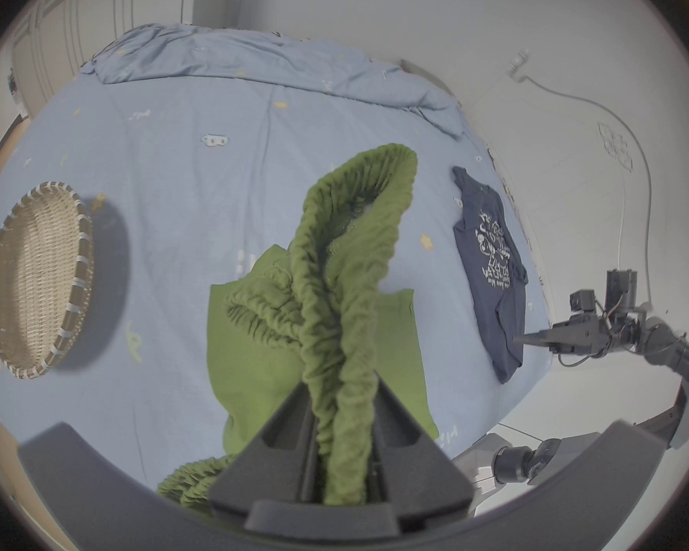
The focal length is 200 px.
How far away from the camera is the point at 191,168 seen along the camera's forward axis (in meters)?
0.253

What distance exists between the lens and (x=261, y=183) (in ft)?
0.968

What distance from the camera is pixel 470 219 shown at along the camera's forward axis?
0.470 m

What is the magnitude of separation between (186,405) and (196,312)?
0.120m

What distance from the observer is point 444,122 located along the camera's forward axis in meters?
0.611

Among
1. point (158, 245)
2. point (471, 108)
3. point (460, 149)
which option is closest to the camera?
point (158, 245)

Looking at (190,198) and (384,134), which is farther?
(384,134)

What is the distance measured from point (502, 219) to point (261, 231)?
729 millimetres

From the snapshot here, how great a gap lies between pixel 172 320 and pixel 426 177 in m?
0.606

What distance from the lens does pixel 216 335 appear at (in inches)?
8.18

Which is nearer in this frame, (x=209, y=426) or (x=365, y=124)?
(x=209, y=426)

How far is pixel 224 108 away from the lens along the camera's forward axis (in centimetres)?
30.5

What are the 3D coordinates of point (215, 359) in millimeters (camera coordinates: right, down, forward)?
(-151, 100, 200)

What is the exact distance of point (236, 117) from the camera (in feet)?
1.016

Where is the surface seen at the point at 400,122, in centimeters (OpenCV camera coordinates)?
(18.3, -48.6, 52.7)

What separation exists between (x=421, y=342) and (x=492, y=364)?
246mm

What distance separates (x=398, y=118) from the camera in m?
0.533

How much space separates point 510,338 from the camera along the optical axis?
422mm

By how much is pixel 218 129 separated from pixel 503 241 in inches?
32.24

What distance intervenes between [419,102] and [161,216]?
0.861 m

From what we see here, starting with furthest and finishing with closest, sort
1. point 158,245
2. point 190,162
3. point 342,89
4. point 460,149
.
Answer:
1. point 460,149
2. point 342,89
3. point 190,162
4. point 158,245

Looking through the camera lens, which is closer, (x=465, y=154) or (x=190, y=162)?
(x=190, y=162)

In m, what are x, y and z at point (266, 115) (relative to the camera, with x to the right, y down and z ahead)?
(-0.166, -0.343, 0.338)
